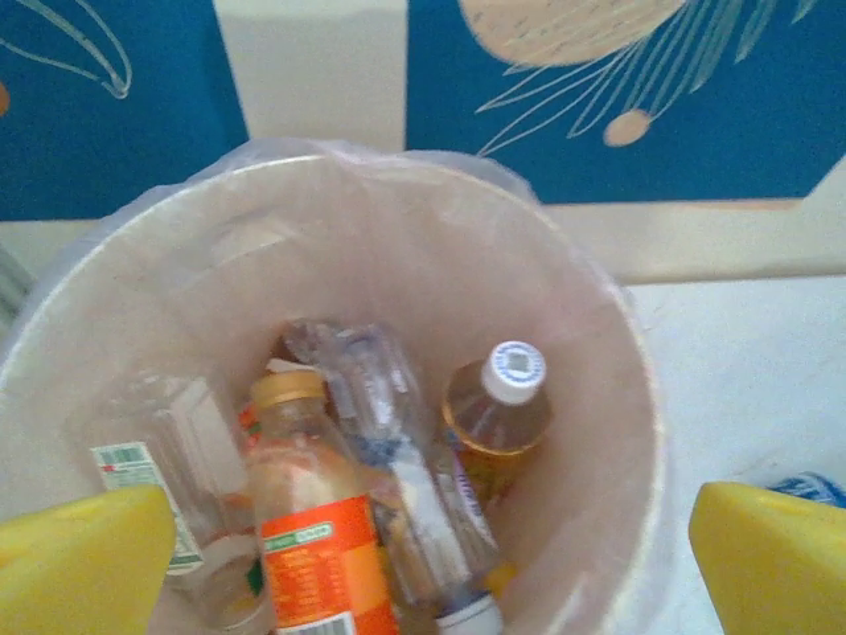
With respect to the picture, does the orange-labelled bottle seen at (311, 531) head down or up to reach the white cap seen at (516, 372)? Answer in JSON. Answer: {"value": "up"}
Please say whether the white cap seen at (516, 372) appears left or right of the orange-labelled bottle seen at (311, 531) in the photo. Answer in JSON. Answer: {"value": "right"}
Advancing 20 centimetres: do the gripper fingertips pass the orange-labelled bottle seen at (311, 531)? Answer in JSON. Answer: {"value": true}
